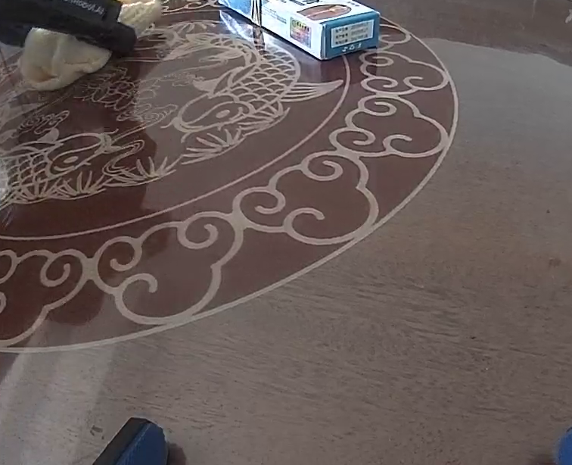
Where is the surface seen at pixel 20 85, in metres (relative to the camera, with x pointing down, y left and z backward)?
(-0.108, 0.193, -0.284)

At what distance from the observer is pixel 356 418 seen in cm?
11.4

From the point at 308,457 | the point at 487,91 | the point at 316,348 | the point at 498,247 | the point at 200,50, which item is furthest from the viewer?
the point at 200,50

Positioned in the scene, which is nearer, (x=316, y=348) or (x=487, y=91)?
(x=316, y=348)

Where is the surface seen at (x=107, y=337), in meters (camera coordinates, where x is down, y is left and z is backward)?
(0.031, 0.058, -0.139)

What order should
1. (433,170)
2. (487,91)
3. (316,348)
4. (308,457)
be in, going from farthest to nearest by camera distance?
1. (487,91)
2. (433,170)
3. (316,348)
4. (308,457)

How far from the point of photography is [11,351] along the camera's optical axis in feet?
0.45

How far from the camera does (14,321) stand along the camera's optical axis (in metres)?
0.15

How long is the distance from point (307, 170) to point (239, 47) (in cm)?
13.2

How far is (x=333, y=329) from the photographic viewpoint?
0.439ft

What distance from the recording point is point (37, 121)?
0.24 metres

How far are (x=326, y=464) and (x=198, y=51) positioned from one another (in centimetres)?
24.8

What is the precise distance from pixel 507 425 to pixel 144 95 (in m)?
0.23

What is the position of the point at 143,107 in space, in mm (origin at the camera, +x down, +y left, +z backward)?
(-66, 76, -232)

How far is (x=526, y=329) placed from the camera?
0.13m

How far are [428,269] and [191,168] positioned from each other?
0.343 ft

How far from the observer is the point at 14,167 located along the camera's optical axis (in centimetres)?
21.2

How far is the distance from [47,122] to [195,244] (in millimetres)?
148

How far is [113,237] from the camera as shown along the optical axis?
0.553 ft

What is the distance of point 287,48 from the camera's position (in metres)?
0.27

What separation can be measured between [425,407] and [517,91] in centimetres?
19.0

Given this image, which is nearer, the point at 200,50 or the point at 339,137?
the point at 339,137

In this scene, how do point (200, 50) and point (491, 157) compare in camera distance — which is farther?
point (200, 50)
